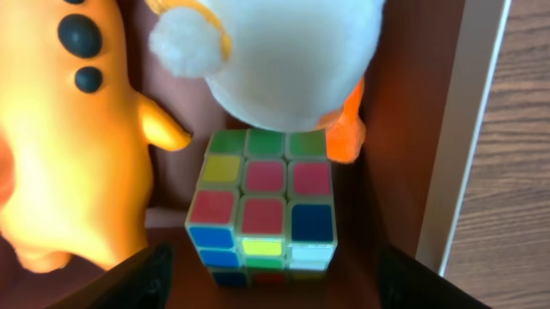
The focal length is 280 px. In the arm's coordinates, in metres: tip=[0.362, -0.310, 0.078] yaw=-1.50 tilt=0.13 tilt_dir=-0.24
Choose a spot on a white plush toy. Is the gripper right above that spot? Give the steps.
White plush toy: at (275, 52)
Spot straight below the gripper: (272, 238)
Error right in the image ≈ 0.001 m
Error up in the image ≈ 0.064 m
Image right, in the arm's axes = (cos(yaw), sin(yaw)) = (cos(-1.50), sin(-1.50)) = (0.071, -0.997)
Image up, in the arm's axes = (-sin(yaw), cos(yaw)) = (0.997, 0.071)
Move = error right × image right + error up × image up = 0.001 × (0.071, -0.997) + 0.064 × (0.997, 0.071) = (0.064, 0.004) m
New position = tip + move = (0.362, -0.310) + (0.064, 0.004) = (0.426, -0.306) m
Length of the move = √(0.064² + 0.004²) = 0.064 m
Lined up (within 0.02 m)? 0.064 ≥ 0.02, so no
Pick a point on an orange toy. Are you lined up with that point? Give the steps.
Orange toy: at (69, 154)
Spot straight below the gripper: (272, 238)
Error right in the image ≈ -0.082 m
Error up in the image ≈ 0.025 m
Image right, in the arm's axes = (cos(yaw), sin(yaw)) = (cos(-1.50), sin(-1.50)) = (0.071, -0.997)
Image up, in the arm's axes = (-sin(yaw), cos(yaw)) = (0.997, 0.071)
Move = error right × image right + error up × image up = -0.082 × (0.071, -0.997) + 0.025 × (0.997, 0.071) = (0.019, 0.084) m
New position = tip + move = (0.362, -0.310) + (0.019, 0.084) = (0.381, -0.226) m
Length of the move = √(0.019² + 0.084²) = 0.086 m
Lined up (within 0.02 m)? 0.086 ≥ 0.02, so no
